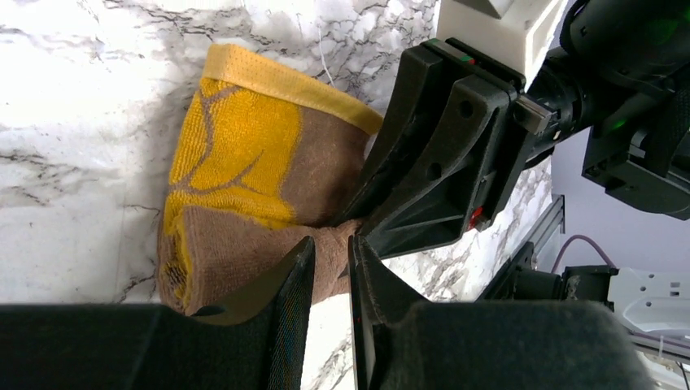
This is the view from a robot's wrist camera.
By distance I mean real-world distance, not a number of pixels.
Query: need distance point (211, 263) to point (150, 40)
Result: Straight line: 105 mm.
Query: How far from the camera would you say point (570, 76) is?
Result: 196 mm or so.
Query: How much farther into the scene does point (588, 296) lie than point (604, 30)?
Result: 279 mm, approximately.
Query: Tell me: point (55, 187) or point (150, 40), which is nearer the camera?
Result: It's point (55, 187).
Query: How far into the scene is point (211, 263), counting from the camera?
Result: Looks like 144 mm.
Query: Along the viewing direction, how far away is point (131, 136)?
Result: About 155 mm.
